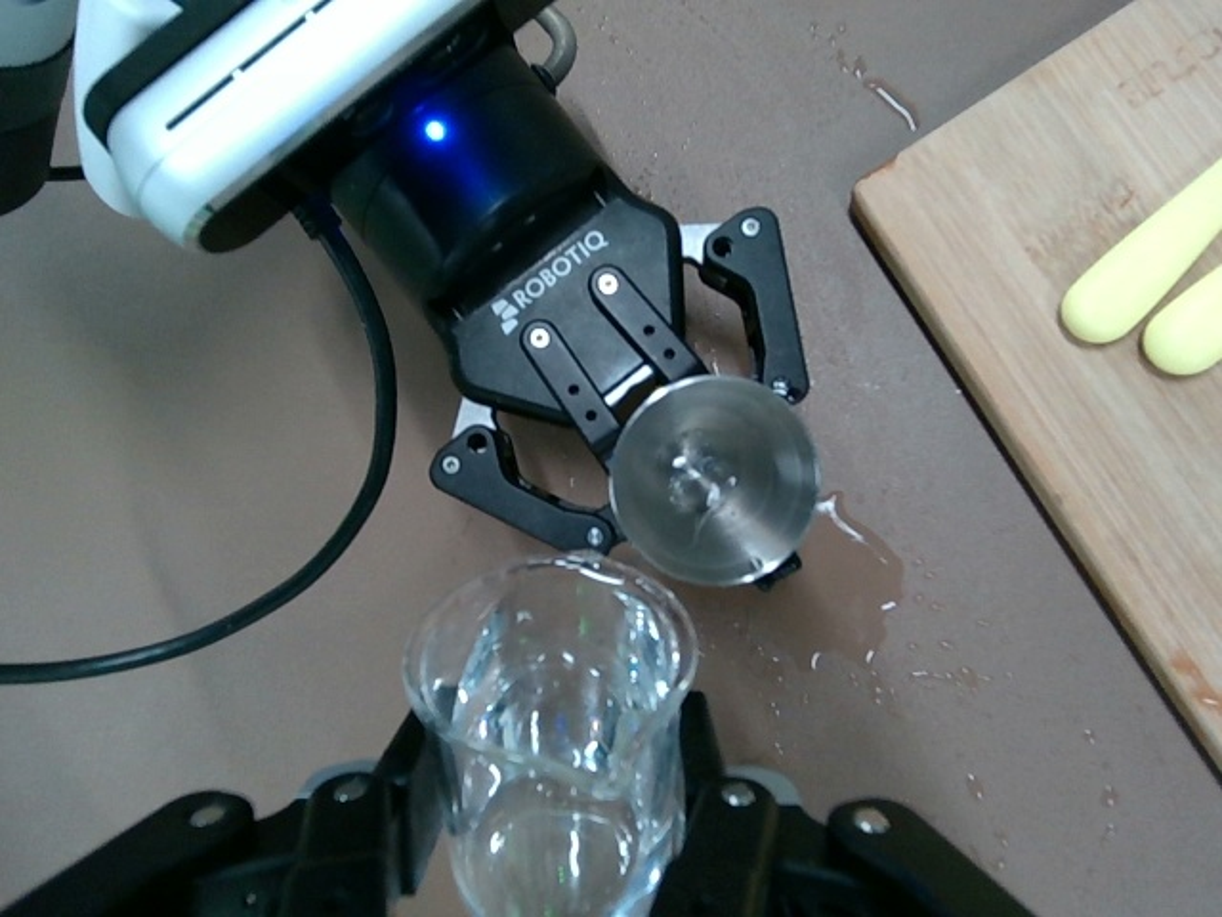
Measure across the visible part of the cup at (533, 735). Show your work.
Actual size ≈ 4.4 cm
Endpoints: (436, 735), (676, 735)
Apparent size = 676 - 436 = 240 px
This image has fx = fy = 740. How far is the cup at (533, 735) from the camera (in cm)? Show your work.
Depth = focal length · actual size / apparent size = 740 · 4.4 / 240 = 13.6 cm
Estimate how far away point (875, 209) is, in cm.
25.6
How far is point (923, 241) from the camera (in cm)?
25.2
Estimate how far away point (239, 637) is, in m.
0.338
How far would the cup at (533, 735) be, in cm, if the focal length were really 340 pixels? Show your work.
Depth = focal length · actual size / apparent size = 340 · 4.4 / 240 = 6.2 cm
